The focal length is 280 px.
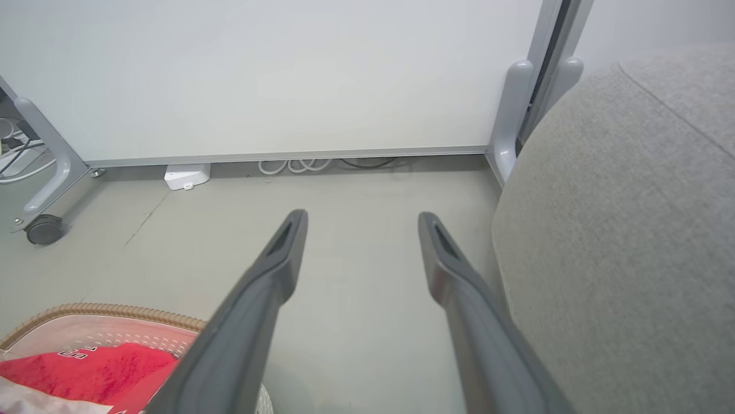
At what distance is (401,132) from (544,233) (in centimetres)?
36.6

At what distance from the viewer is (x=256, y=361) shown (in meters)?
0.065

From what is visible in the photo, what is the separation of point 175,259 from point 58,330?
0.742 ft

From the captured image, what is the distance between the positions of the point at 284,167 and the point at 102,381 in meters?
0.498

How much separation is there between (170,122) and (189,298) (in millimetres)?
345

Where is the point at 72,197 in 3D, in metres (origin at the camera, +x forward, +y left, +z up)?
(0.666, 0.728, 0.018)

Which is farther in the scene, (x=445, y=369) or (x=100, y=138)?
(x=100, y=138)

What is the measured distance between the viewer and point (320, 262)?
489 millimetres

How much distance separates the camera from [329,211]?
0.575 meters

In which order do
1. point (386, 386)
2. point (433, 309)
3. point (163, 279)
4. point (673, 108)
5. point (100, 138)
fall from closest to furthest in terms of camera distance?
point (673, 108), point (386, 386), point (433, 309), point (163, 279), point (100, 138)

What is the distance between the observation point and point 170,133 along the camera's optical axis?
56.5 cm

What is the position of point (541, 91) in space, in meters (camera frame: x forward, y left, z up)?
(0.481, -0.308, 0.198)

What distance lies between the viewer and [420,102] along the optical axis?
1.635 feet

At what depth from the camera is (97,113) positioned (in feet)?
1.768

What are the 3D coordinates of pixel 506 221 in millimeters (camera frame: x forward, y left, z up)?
(309, -157, -18)

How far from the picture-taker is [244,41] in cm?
43.7

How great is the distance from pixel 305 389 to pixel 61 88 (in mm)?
696

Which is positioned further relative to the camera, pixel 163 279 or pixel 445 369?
pixel 163 279

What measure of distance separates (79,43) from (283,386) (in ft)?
2.092

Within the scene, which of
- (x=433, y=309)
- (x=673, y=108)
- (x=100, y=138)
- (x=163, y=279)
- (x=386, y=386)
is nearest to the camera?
(x=673, y=108)

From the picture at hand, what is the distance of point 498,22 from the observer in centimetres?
40.5

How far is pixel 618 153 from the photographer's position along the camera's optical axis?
169 millimetres

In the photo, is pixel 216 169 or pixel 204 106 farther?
pixel 216 169
